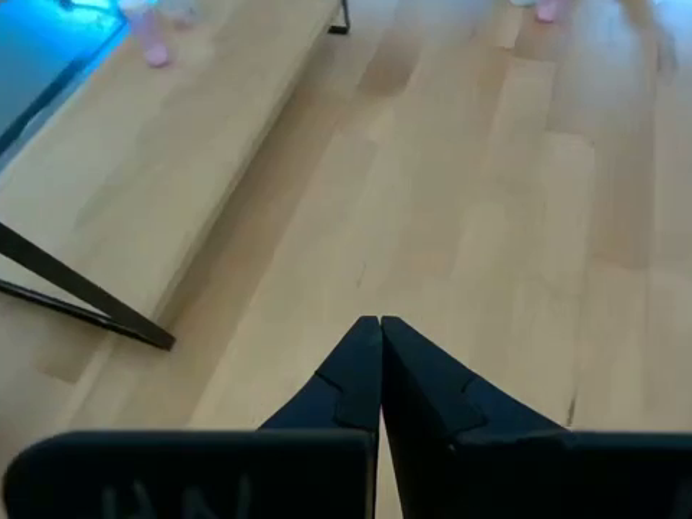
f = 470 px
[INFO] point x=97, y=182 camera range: 0.37 m
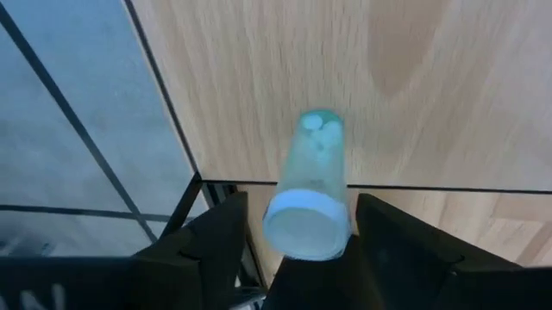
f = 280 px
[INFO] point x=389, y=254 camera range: 0.08 m
